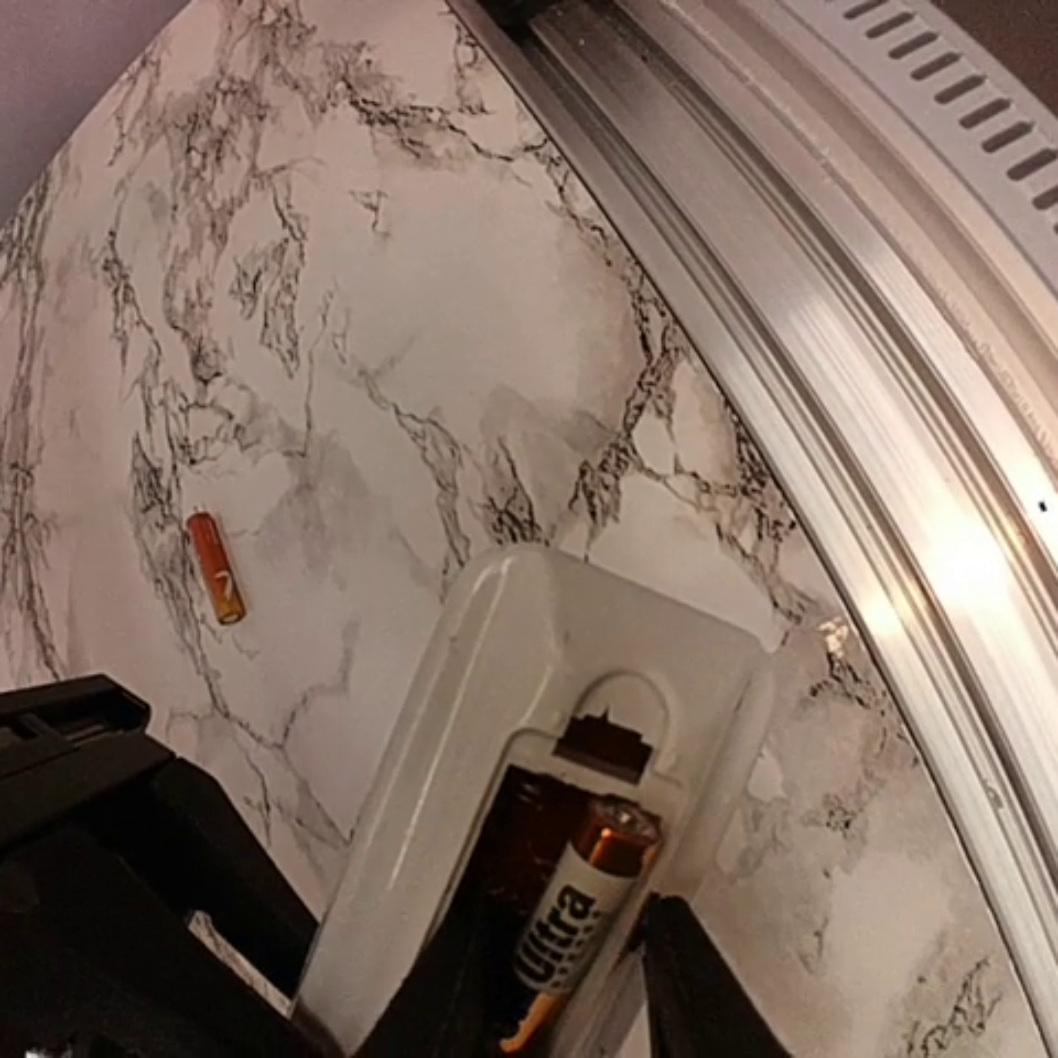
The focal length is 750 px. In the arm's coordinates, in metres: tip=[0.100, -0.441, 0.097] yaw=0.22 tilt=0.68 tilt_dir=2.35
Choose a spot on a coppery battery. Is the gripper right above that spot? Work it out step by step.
Coppery battery: at (609, 854)
Spot straight below the gripper: (570, 931)
Error right in the image: about 0.009 m
Error up in the image: about 0.014 m
Image right, in the arm's axes = (cos(yaw), sin(yaw)) = (cos(0.22), sin(0.22)) = (0.976, 0.218)
Image up, in the arm's axes = (-sin(yaw), cos(yaw)) = (-0.218, 0.976)
Move = error right * image right + error up * image up = 0.009 * (0.976, 0.218) + 0.014 * (-0.218, 0.976) = (0.006, 0.016) m
Target = tip + move = (0.100, -0.441) + (0.006, 0.016) = (0.106, -0.425) m
Length of the move = sqrt(0.006^2 + 0.016^2) = 0.017 m
Lined up (within 0.02 m)? 0.017 < 0.02, so yes
